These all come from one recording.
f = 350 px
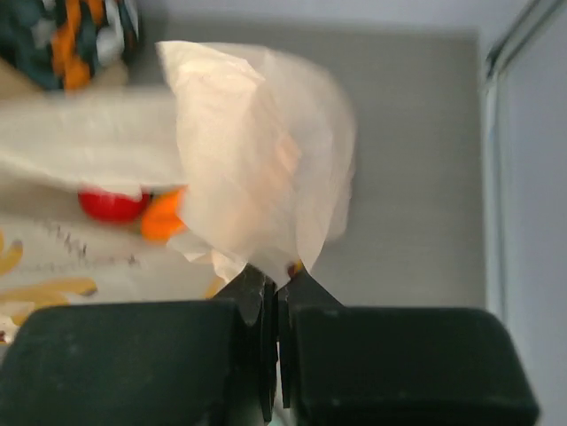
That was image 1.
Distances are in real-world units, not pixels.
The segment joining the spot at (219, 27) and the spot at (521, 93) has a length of 43 centimeters.
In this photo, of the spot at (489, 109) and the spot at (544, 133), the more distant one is the spot at (489, 109).
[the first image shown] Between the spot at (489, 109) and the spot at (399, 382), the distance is 57 centimeters.
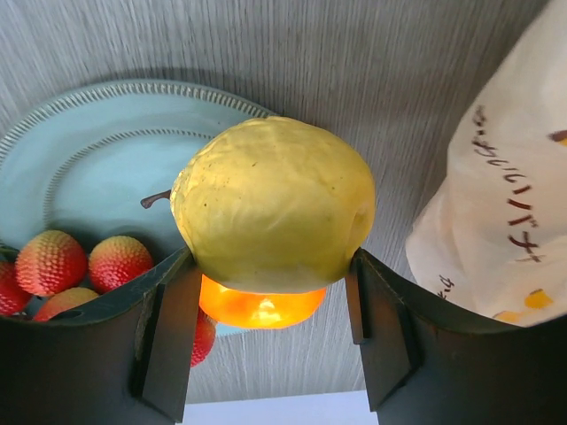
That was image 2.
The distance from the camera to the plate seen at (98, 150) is 18 centimeters.
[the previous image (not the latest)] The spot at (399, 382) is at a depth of 3 centimeters.
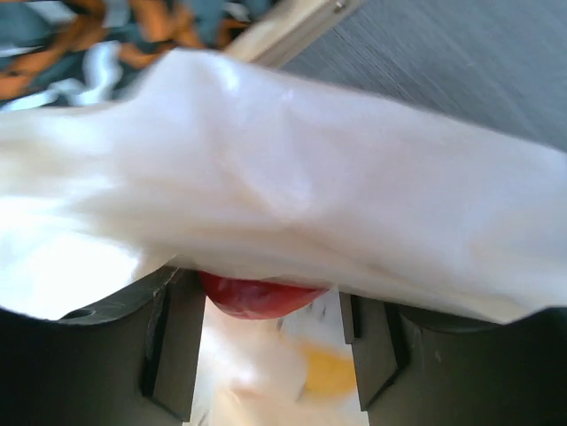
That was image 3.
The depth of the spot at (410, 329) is 7 centimeters.
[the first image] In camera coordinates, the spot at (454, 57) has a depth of 50 centimeters.
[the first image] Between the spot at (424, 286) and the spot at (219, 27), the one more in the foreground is the spot at (424, 286).
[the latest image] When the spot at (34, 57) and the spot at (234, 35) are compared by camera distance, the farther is the spot at (34, 57).
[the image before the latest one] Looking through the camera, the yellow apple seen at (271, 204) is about 11 centimeters away.
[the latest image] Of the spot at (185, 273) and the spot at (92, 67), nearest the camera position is the spot at (185, 273).
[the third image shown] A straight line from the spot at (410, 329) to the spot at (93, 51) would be 25 centimeters long.
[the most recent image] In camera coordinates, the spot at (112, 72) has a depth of 22 centimeters.
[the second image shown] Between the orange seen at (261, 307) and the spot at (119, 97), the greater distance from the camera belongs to the orange seen at (261, 307).
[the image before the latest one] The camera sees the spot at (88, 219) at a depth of 22 centimeters.
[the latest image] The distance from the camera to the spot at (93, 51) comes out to 22 centimeters.
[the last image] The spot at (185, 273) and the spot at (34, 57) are 23 centimeters apart.
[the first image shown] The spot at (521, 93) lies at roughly 45 centimeters from the camera.
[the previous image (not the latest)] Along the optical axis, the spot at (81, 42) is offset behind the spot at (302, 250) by 5 centimeters.
